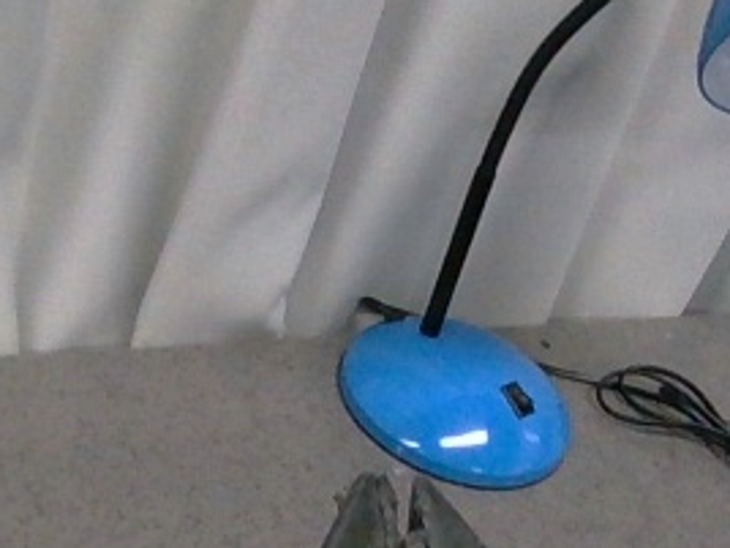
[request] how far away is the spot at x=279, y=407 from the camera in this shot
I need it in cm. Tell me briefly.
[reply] 60.2cm or so.
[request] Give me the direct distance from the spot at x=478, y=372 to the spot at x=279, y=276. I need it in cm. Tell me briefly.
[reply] 12.6cm or so.
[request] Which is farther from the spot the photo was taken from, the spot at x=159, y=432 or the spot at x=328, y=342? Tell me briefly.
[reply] The spot at x=328, y=342, it's more distant.
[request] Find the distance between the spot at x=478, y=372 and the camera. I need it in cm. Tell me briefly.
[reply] 62.7cm from the camera.
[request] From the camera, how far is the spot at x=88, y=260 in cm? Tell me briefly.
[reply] It's roughly 56.6cm from the lens.
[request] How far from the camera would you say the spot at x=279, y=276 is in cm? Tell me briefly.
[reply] 62.0cm or so.
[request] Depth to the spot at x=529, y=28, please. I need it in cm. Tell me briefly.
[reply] Somewhere near 60.6cm.
